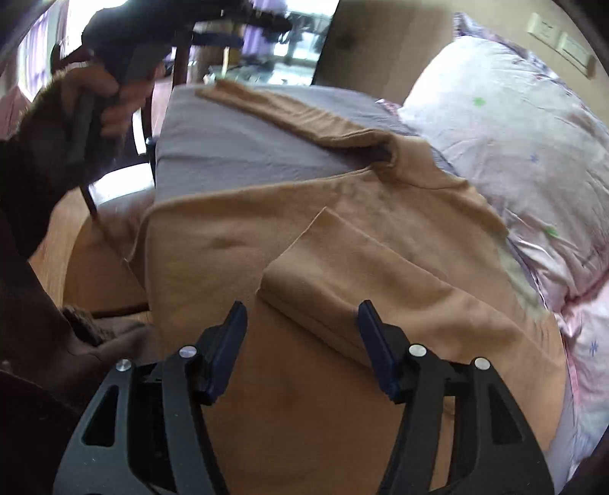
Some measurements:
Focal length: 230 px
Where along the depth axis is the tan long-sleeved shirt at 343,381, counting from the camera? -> 10.6 cm.
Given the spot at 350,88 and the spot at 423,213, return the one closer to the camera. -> The spot at 423,213.
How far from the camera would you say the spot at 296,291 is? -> 12.0 cm.
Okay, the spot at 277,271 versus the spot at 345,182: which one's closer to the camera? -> The spot at 277,271.
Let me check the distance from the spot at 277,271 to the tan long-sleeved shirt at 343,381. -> 6.8 cm.
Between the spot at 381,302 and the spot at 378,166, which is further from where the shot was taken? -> The spot at 378,166.
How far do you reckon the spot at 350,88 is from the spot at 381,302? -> 89.2 cm.
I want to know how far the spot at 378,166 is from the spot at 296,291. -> 18.7 cm.
